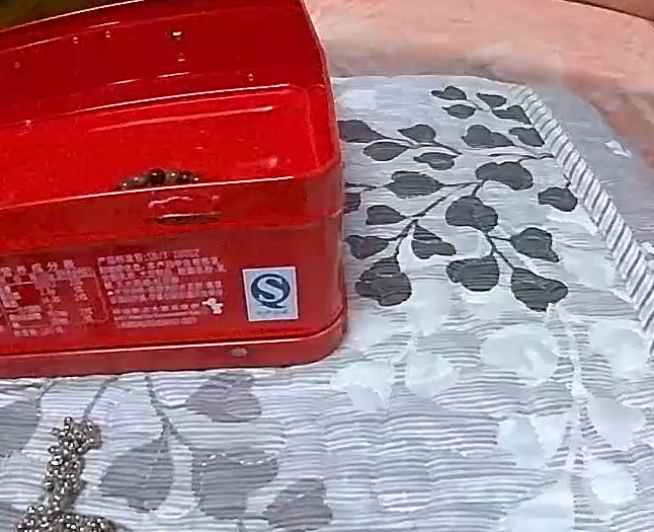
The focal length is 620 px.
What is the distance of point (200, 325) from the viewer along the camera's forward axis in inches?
7.17

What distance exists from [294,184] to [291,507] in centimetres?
8.3

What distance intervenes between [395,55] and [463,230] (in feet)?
1.530

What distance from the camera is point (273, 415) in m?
0.180

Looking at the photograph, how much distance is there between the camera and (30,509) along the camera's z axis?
152mm

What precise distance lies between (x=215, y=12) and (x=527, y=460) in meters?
0.286

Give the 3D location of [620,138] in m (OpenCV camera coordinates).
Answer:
(0.171, -0.080, 0.330)

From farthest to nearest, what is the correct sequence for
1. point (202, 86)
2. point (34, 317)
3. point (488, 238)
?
point (202, 86) → point (488, 238) → point (34, 317)

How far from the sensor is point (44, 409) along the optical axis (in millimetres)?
181

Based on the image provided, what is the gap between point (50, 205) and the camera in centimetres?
15.2

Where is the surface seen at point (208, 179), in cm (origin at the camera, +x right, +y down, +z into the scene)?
(-5.5, -4.1, 28.9)

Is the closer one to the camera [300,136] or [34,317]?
[34,317]

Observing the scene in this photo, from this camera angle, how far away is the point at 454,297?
22.0cm

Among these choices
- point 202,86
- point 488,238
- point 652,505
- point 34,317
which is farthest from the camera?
point 202,86

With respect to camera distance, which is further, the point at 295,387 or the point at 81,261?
the point at 295,387

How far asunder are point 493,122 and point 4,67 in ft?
0.941

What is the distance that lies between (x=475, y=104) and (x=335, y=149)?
211 millimetres

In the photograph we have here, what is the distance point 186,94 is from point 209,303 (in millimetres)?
224

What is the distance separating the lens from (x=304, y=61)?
35.1 cm

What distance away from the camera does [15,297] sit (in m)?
0.169

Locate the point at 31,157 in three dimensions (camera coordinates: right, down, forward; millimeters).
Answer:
(-163, -67, 322)

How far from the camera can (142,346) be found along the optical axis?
7.27 inches

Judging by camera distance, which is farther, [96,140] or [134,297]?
[96,140]
